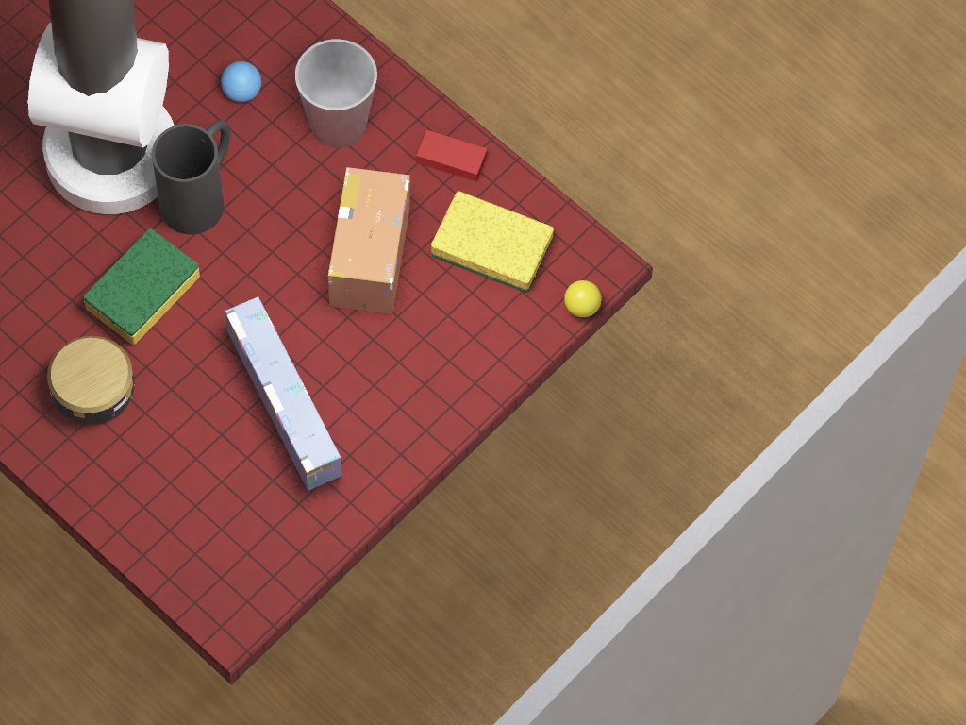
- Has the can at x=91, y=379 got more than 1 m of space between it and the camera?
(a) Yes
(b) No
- (a) Yes
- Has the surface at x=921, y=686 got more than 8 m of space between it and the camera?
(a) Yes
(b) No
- (b) No
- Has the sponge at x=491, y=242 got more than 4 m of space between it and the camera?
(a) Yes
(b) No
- (b) No
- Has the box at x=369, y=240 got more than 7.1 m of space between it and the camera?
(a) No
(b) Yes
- (a) No
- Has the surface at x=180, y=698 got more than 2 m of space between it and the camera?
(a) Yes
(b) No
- (a) Yes
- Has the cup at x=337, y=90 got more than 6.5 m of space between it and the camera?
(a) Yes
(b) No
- (b) No
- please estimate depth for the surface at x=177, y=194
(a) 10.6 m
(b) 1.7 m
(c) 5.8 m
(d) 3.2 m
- (d) 3.2 m
